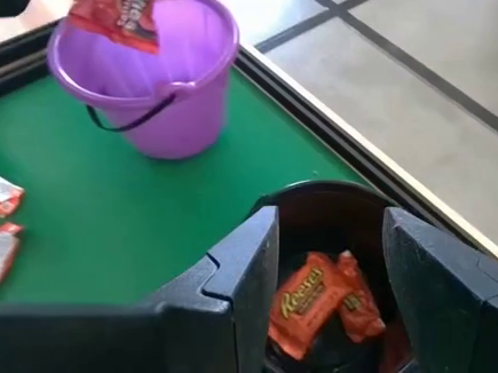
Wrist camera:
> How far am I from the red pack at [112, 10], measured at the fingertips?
0.285 m
